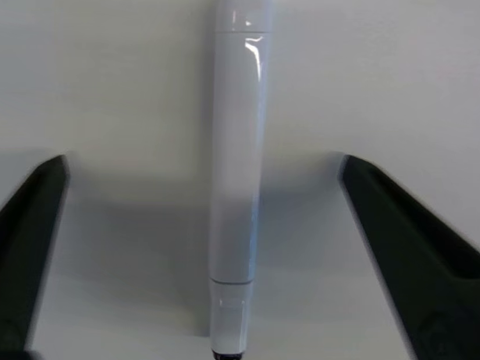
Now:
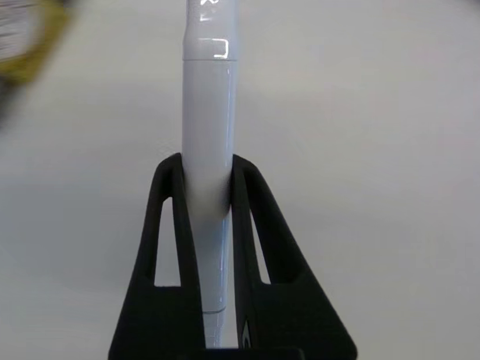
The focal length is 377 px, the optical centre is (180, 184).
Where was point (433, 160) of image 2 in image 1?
[432, 150]
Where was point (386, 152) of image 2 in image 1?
[364, 135]
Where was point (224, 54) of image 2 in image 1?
moved
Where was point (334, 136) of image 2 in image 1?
[289, 106]
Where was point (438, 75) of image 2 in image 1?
[459, 15]
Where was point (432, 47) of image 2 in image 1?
out of view
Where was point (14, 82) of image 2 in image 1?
out of view
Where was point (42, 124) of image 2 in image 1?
out of view
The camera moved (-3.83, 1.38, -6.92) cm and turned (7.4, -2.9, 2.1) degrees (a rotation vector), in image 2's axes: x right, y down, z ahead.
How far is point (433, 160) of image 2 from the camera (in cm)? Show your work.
In image 1: (432, 150)
Lens distortion: small
Corrected for the turn = (432, 150) rotated by (-7.4, 2.9, -2.1) degrees = (459, 189)
Parallax in y = 189 − 160 = 29 px
Pixels from centre = 189 − 184 = 5 px
Depth = (focal length × move down − pixels from centre × move ahead) ÷ parallax = (377 × 1.38 − 5 × (-6.92)) ÷ 29 = (520.26 − (-34.6)) ÷ 29 = 554.86 ÷ 29 = 19.1 cm
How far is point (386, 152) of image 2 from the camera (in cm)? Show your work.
In image 1: (364, 135)
Lens distortion: small
Corrected for the turn = (364, 135) rotated by (-7.4, 2.9, -2.1) degrees = (385, 176)
Parallax in y = 176 − 152 = 24 px
Pixels from centre = 176 − 184 = -8 px
Depth = (focal length × move down − pixels from centre × move ahead) ÷ parallax = (377 × 1.38 − (-8) × (-6.92)) ÷ 24 = (520.26 − 55.36) ÷ 24 = 464.9 ÷ 24 = 19.4 cm
